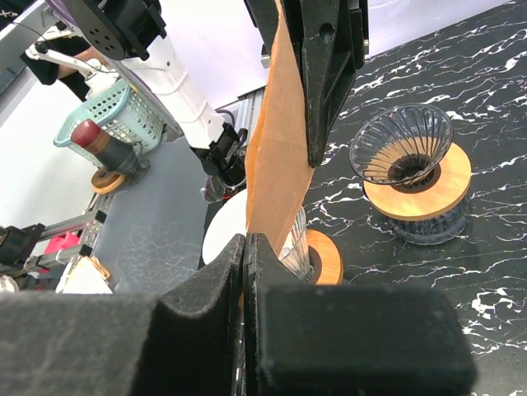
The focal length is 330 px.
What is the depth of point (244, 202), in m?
0.328
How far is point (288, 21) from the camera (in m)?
0.182
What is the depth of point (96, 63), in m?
1.311
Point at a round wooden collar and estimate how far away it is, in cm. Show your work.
Position in the image: (434, 201)
Edge pixels: (377, 209), (470, 169)
Apparent span = sqrt((470 - 377)^2 + (209 - 169)^2) = 101 px
Physical span: about 11.0 cm
Depth = focal length * physical span / apparent span = 330 * 11.0 / 101 = 35.9 cm
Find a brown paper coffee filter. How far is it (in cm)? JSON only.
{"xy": [278, 169], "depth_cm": 16.7}
